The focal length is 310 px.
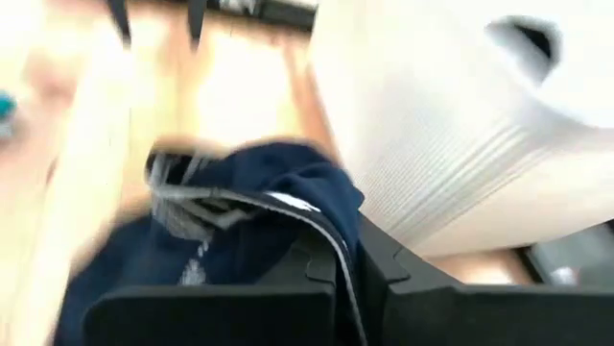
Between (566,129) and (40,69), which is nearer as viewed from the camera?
(566,129)

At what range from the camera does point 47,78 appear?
0.296 meters

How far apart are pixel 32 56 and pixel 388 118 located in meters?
0.350

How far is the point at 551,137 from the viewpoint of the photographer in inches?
5.51

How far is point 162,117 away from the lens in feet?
1.041

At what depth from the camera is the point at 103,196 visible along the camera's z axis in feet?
0.826

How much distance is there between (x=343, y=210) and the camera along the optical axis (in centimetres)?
8.9

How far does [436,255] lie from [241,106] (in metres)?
0.266

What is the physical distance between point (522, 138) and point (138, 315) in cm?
17.0

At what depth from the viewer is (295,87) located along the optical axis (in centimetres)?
41.1

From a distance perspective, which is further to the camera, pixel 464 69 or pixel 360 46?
pixel 360 46

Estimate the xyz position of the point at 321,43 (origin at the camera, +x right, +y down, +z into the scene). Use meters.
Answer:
(0.022, -0.172, 0.415)

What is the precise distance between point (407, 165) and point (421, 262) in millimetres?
181

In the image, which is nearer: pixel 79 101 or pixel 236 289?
pixel 236 289

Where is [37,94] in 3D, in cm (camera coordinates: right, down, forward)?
(-24.7, -7.2, 28.3)

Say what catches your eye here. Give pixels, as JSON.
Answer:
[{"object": "white band", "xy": [326, 231]}]

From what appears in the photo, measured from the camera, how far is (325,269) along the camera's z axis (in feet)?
0.210

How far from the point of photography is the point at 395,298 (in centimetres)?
5.5
